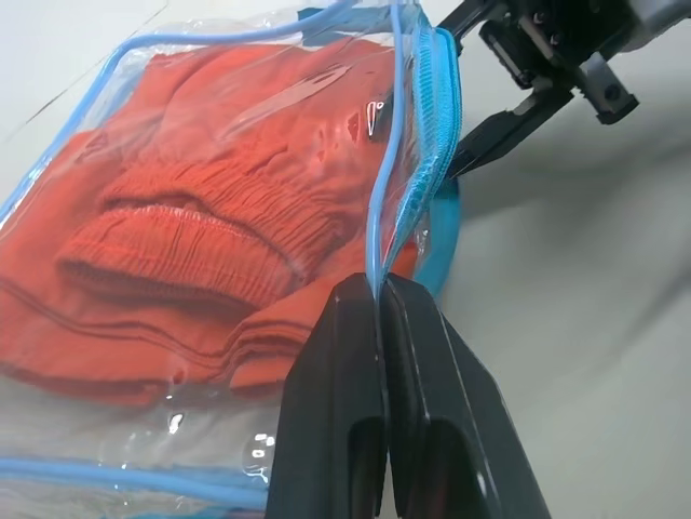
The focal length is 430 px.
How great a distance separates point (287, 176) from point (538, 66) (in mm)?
118

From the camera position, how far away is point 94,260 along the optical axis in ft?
0.491

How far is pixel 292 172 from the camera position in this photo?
15.5 centimetres

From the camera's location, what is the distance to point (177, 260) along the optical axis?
5.64 inches

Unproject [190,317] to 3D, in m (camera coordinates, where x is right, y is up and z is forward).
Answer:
(-0.053, -0.019, 0.145)

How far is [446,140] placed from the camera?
0.107 metres

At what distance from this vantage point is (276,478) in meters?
0.055

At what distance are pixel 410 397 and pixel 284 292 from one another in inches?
3.17

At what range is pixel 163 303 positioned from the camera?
14.7 cm

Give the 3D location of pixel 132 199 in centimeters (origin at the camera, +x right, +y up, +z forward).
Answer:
(-8.1, 2.4, 16.1)

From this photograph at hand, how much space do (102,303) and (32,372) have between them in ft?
0.123

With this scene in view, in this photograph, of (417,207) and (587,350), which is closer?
(417,207)

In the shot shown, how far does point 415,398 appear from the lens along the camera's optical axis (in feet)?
0.199

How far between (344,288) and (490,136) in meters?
0.138

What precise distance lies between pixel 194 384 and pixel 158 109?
0.429 ft

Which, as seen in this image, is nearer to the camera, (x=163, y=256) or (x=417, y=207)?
(x=417, y=207)

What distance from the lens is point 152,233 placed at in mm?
149

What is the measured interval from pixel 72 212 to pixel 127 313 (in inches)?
2.15

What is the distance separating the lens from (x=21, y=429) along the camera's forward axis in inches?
6.00

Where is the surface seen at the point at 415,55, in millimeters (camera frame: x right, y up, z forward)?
(21, 63, 131)
